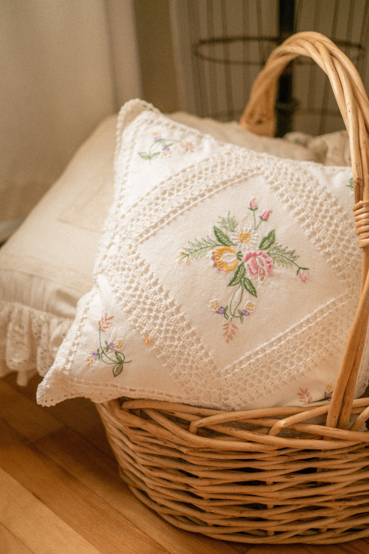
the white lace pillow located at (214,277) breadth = 45.0 cm
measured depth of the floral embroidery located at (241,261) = 94.7 cm
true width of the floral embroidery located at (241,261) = 17.9 cm
